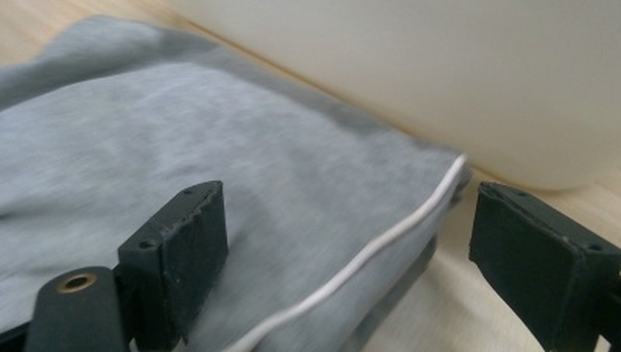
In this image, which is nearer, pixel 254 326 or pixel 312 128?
pixel 254 326

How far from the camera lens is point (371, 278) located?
0.10 meters

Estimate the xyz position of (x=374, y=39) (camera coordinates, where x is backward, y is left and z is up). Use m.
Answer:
(-0.115, -0.022, 0.047)

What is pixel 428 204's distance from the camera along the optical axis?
0.10m

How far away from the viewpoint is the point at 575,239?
0.06 metres

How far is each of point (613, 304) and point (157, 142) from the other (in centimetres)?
15.1

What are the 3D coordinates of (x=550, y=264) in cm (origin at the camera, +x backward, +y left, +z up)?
(-6.7, -4.8, -1.8)

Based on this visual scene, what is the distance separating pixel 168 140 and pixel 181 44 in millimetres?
69

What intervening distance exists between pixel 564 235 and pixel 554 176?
6.2 cm

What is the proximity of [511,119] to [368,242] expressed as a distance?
0.190 ft

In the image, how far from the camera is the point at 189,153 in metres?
0.14

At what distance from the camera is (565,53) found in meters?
0.08

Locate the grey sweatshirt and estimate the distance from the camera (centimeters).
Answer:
(182, 145), 14.1 centimeters

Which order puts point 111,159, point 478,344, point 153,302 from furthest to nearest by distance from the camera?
1. point 111,159
2. point 478,344
3. point 153,302

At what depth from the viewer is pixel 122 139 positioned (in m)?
0.15

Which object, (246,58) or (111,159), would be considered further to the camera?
(246,58)

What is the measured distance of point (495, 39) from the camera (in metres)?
0.09

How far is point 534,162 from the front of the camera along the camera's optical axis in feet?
0.37
